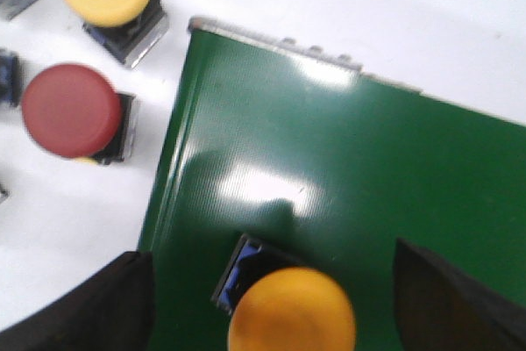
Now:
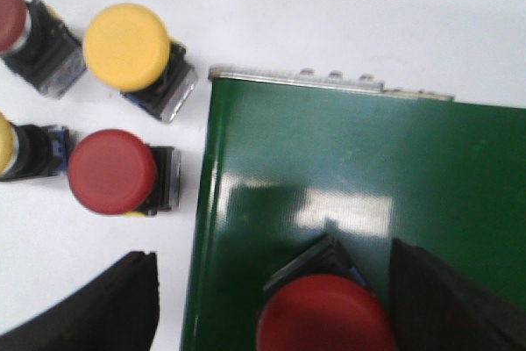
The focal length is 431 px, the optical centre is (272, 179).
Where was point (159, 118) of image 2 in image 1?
[123, 62]
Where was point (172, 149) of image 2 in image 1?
[132, 98]
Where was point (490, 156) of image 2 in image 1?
[445, 154]
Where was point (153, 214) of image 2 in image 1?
[106, 164]
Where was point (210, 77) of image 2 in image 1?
[190, 27]
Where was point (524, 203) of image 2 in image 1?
[466, 201]
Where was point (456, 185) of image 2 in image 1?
[410, 176]
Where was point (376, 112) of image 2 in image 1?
[350, 95]
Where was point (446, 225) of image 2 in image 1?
[396, 212]
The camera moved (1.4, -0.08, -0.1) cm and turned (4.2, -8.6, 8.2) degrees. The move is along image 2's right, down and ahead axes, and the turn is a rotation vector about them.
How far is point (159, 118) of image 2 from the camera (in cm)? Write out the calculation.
In image 1: (123, 62)
Lens distortion: small
Corrected for the turn = (123, 62) rotated by (-4.2, 8.6, -8.2) degrees = (182, 116)
Parallax in x = 182 - 159 = 23 px
Pixels from centre = 182 - 272 = -90 px
Depth = (focal length * move right - pixels from centre * move ahead) / parallax = (431 * 1.4 - (-90) * (-0.1)) / 23 = (603.4 - 9) / 23 = 594.4 / 23 = 25.8 cm
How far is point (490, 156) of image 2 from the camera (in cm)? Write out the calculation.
In image 1: (445, 154)
Lens distortion: small
Corrected for the turn = (445, 154) rotated by (-4.2, 8.6, -8.2) degrees = (521, 154)
Parallax in x = 521 - 490 = 31 px
Pixels from centre = 521 - 272 = 249 px
Depth = (focal length * move right - pixels from centre * move ahead) / parallax = (431 * 1.4 - 249 * (-0.1)) / 31 = (603.4 - (-24.9)) / 31 = 628.3 / 31 = 20.3 cm
